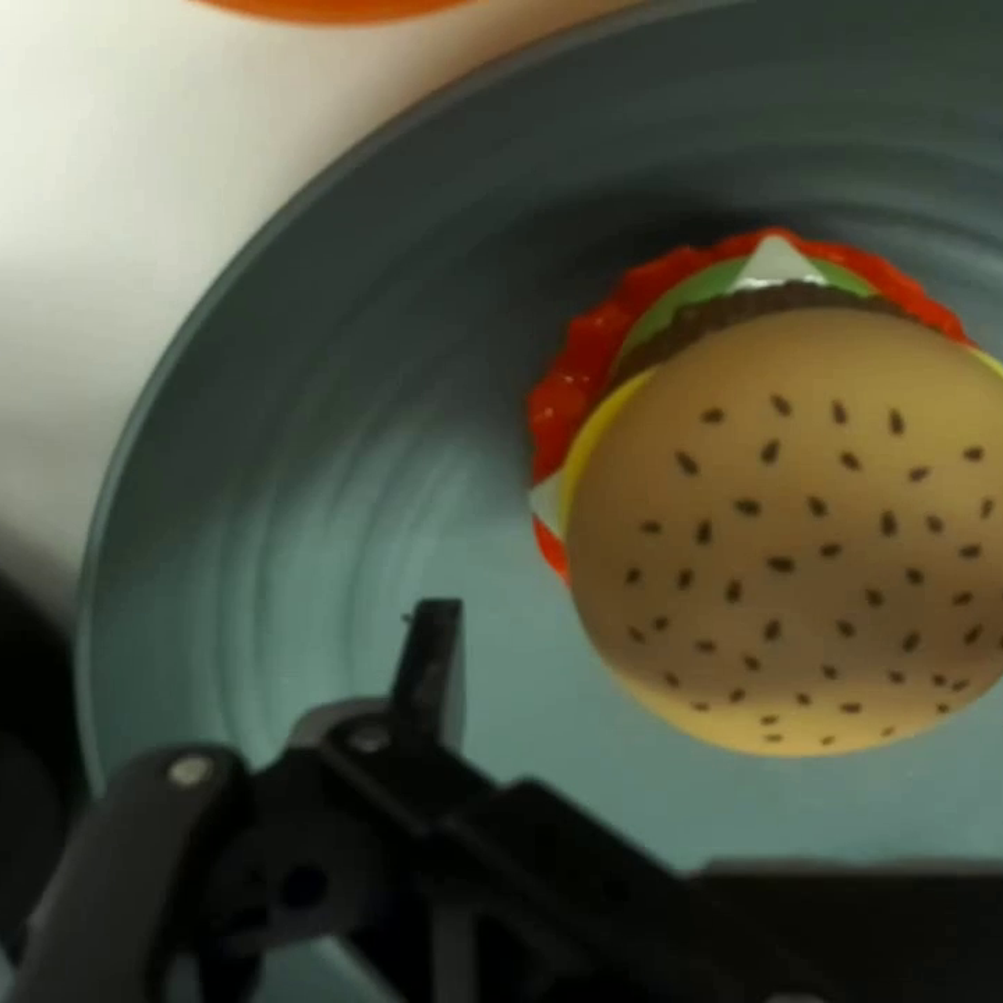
In reality, the burger toy is 2.5 inches wide.
The burger toy appears at a camera distance of 4.9 inches.
Going straight from the plate @ (283, 486) to the burger toy @ (821, 543) covers 3.9 inches.
